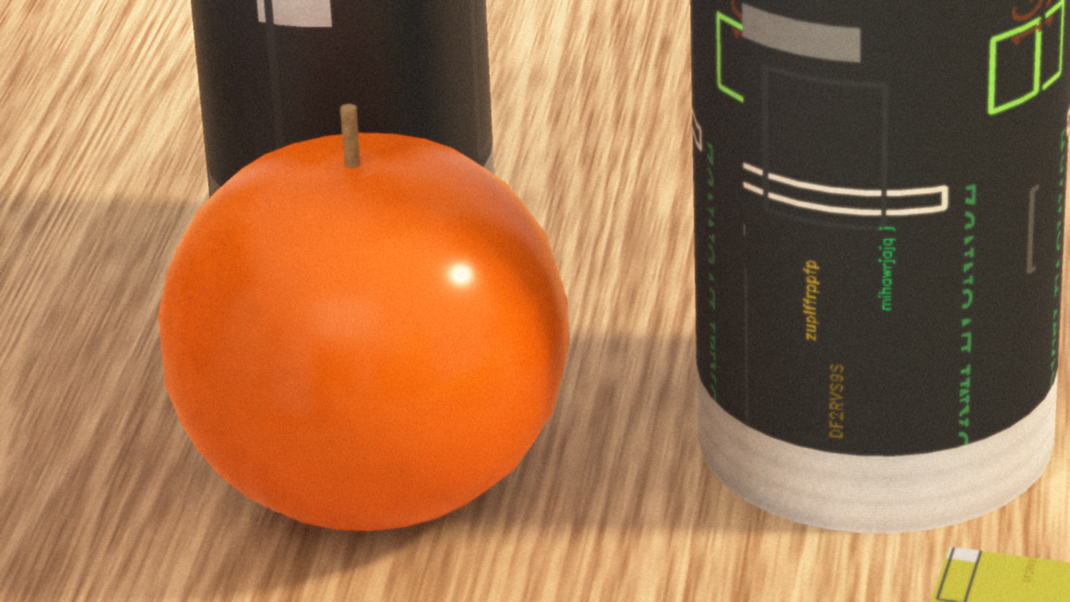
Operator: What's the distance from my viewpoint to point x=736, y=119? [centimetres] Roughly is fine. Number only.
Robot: 55
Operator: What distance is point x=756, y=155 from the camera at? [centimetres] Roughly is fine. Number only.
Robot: 55
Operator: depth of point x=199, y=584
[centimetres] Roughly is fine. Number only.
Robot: 57
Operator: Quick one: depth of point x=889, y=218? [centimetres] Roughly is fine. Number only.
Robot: 55
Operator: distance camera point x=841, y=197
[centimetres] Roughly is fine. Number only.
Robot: 55
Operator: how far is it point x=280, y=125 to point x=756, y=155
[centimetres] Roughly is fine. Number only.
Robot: 10
